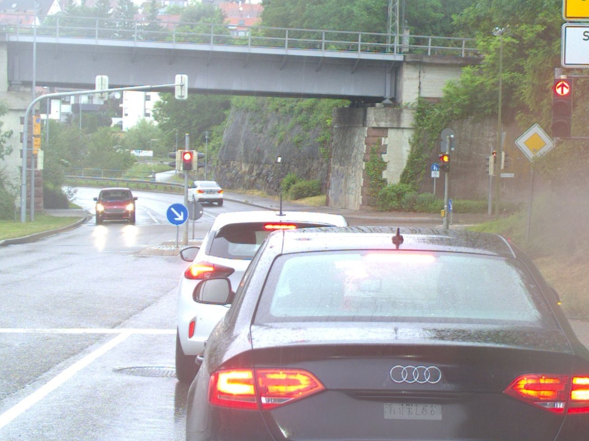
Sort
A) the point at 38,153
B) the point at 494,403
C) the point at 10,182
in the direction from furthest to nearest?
1. the point at 10,182
2. the point at 38,153
3. the point at 494,403

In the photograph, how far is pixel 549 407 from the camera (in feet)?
18.8

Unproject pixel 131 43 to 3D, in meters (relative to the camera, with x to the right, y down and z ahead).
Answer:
(-8.14, -8.76, 77.55)

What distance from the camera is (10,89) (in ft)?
252

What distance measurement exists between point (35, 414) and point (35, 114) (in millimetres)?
67663

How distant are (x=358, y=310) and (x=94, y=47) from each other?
7387 centimetres

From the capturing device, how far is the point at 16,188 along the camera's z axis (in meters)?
67.3

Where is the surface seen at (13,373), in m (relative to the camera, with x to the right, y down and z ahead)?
(-2.45, 1.32, 13.56)

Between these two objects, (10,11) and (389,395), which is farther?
(10,11)

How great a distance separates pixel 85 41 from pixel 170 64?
443 cm

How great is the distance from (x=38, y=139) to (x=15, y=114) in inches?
455

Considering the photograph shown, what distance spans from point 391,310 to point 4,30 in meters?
72.3

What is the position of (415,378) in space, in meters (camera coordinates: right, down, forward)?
(0.44, 0.58, 5.67)

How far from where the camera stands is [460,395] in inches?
223

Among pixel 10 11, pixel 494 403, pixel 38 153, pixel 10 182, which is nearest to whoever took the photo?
pixel 494 403

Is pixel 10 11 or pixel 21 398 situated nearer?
pixel 21 398

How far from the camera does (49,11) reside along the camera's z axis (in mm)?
70061

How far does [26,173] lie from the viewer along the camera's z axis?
253 ft

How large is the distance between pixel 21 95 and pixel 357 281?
239ft

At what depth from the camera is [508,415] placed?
571 centimetres

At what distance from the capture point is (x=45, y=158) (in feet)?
254

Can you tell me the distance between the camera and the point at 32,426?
10.3 m

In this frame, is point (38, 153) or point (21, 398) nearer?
point (21, 398)
